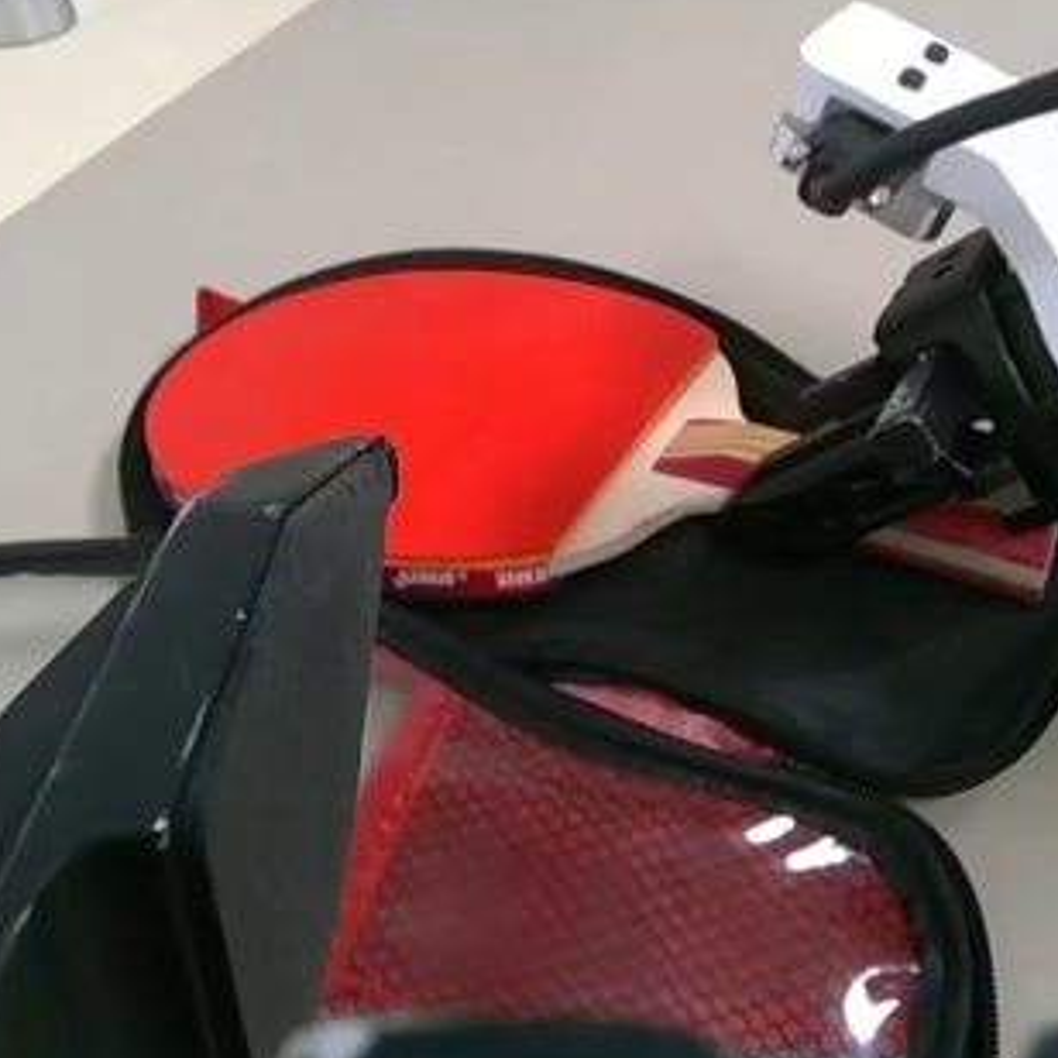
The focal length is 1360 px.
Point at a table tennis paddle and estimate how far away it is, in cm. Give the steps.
Pixel: (537, 403)
Opposite edges: (142, 432), (767, 432)
Size in pixels = 767 − 142 = 625 px
Physical size ≈ 17.2 cm
Depth = focal length × physical size / size in pixels = 1360 × 17.2 / 625 = 37.4 cm
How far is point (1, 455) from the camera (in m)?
0.399
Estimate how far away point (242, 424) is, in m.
0.381
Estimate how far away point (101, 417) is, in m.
0.411
